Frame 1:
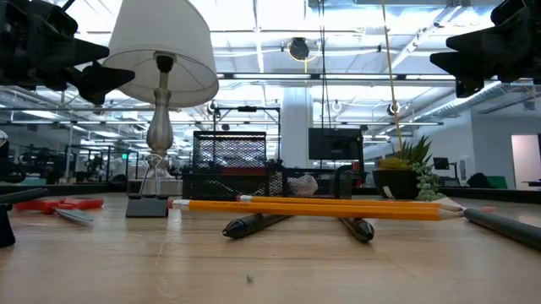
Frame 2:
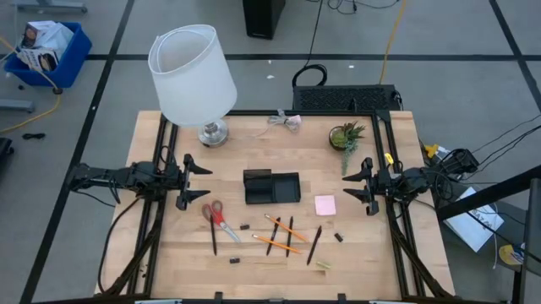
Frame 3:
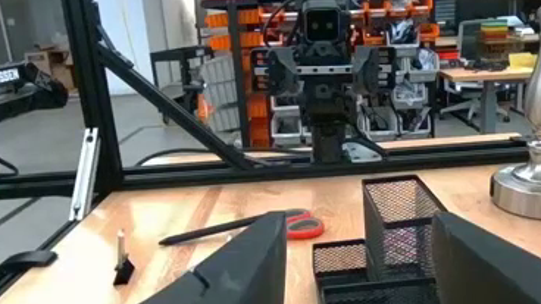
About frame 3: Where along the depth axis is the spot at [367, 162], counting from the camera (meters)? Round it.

0.8 m.

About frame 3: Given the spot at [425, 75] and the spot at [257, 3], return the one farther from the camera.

The spot at [257, 3].

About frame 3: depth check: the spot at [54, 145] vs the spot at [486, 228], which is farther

The spot at [54, 145].

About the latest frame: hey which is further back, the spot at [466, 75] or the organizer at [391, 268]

The spot at [466, 75].

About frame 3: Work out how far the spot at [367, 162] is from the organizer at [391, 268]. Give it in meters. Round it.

0.4 m.

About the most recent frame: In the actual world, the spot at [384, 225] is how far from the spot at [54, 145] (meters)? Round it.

4.3 m.

